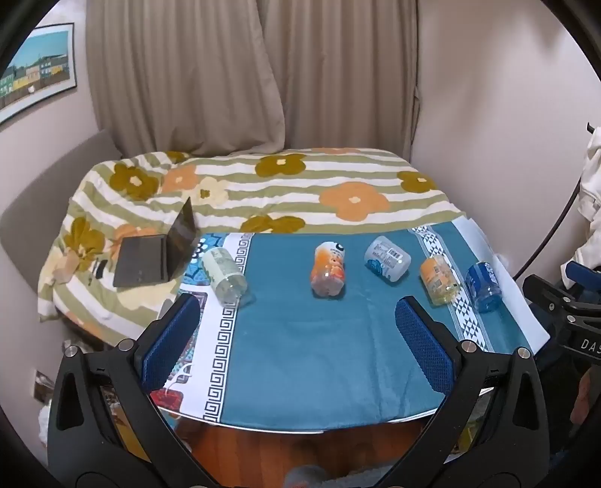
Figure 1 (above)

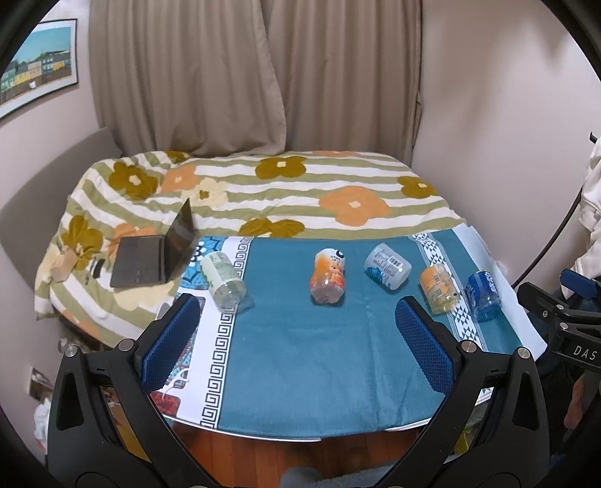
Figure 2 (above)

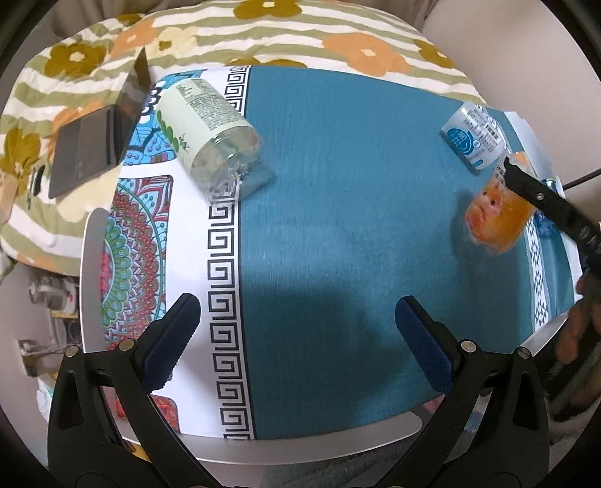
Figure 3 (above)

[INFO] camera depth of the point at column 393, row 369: 6.5 in.
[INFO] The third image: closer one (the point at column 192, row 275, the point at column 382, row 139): The point at column 192, row 275.
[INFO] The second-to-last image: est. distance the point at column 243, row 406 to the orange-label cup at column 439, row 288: 14.6 in.
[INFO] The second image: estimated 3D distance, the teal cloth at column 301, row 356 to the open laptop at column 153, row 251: 28.3 in.
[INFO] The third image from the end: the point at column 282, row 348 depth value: 13.0 in.
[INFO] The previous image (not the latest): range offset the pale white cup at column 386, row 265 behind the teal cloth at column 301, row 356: 2.9 in.
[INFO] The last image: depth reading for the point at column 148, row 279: 6.3 in.
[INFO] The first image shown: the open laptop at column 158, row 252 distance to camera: 30.3 in.
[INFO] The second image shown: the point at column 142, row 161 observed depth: 46.0 in.
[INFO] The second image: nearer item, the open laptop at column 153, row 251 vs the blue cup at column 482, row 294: The blue cup.
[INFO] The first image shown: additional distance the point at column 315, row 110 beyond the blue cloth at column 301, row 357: 41.1 in.
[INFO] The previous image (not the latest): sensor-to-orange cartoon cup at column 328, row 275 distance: 14.7 in.
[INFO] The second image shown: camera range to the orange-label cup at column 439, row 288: 13.7 in.
